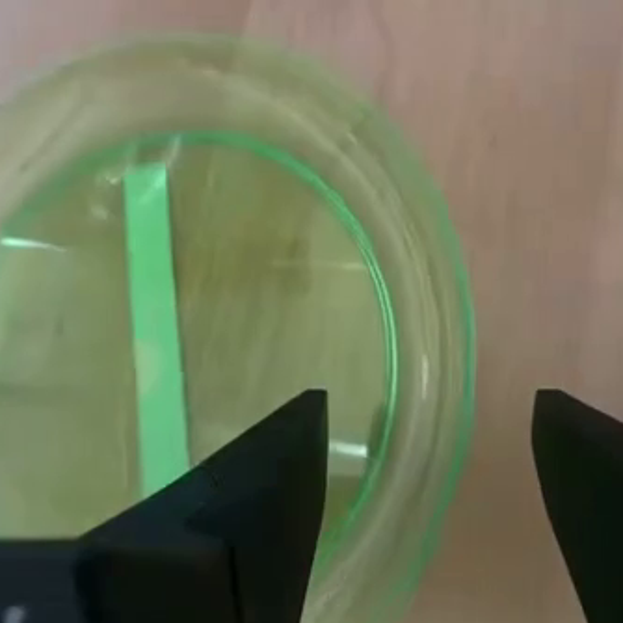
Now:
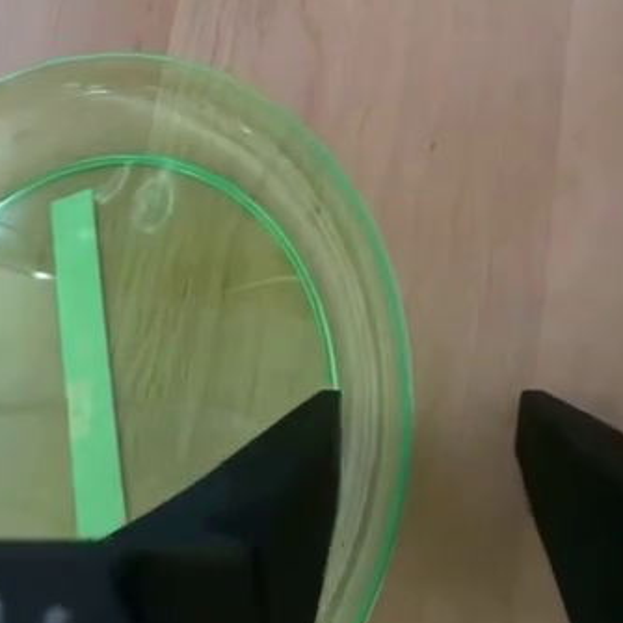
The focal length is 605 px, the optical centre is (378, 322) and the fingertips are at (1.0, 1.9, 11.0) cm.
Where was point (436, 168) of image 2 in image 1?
[496, 159]
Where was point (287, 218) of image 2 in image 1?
[355, 198]
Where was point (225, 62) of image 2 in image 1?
[301, 50]
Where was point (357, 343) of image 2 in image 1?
[421, 321]
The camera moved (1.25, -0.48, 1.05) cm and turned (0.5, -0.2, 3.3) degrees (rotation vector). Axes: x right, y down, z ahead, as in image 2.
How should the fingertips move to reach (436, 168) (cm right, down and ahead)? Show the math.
Match in image 1: (496, 159)
Lens distortion: small
Corrected for the turn = (496, 159) rotated by (-0.5, 0.2, -3.3) degrees = (488, 158)
Disparity in x = 488 - 436 = 52 px
Pixels from centre = 488 - 378 = 110 px
Depth = (focal length × move right - pixels from centre × move ahead) / disparity = (605 × 1.25 - 110 × 1.05) / 52 = (756.25 - 115.5) / 52 = 640.75 / 52 = 12.3 cm
Right of the camera = (x - centre x) × depth / focal length = (436 - 378) × 12.3 / 605 = 1.2 cm
Down from the camera = (y - centre y) × depth / focal length = (168 - 322) × 12.3 / 605 = -3.1 cm
From the fingertips = (right, down, depth) - fingertips = (1.2, -3.1, 12.3) - (1.0, 1.9, 11.0) = (0.2, -5.0, 1.3) cm
Between the fingers? no
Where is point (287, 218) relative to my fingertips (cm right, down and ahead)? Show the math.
Match in image 1: (355, 198)
Lens distortion: small
Corrected for the turn = (355, 198) rotated by (-0.5, 0.2, -3.3) degrees = (350, 205)
Disparity in x = 350 - 287 = 63 px
Pixels from centre = 350 - 378 = -28 px
Depth = (focal length × move right - pixels from centre × move ahead) / disparity = (605 × 1.25 - (-28) × 1.05) / 63 = (756.25 - (-29.4)) / 63 = 785.65 / 63 = 12.5 cm
Right of the camera = (x - centre x) × depth / focal length = (287 - 378) × 12.5 / 605 = -1.9 cm
Down from the camera = (y - centre y) × depth / focal length = (218 - 322) × 12.5 / 605 = -2.1 cm
From the fingertips = (right, down, depth) - fingertips = (-1.9, -2.1, 12.5) - (1.0, 1.9, 11.0) = (-2.9, -4.0, 1.5) cm
Between the fingers? no
